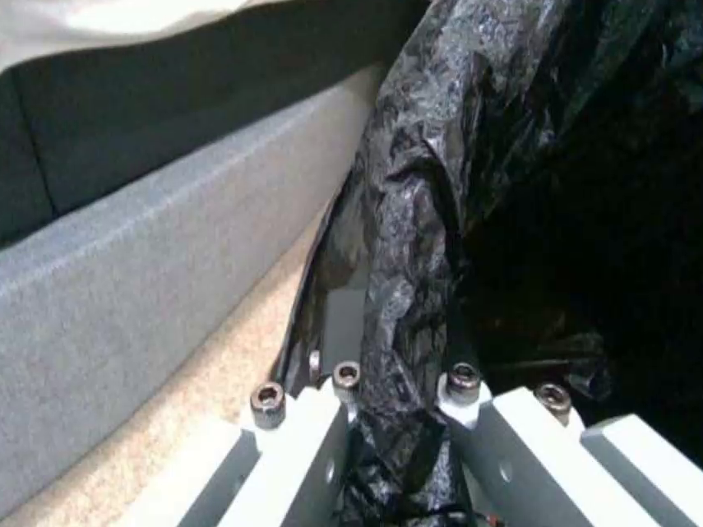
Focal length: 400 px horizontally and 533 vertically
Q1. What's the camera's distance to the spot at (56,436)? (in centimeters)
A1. 37.0 cm

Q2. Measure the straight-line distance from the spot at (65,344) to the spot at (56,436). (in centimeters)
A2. 7.2 cm

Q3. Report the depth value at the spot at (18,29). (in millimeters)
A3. 257 mm

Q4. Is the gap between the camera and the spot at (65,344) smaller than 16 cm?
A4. no

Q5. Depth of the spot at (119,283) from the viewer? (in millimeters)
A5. 387 mm

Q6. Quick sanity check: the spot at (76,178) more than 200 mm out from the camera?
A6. yes

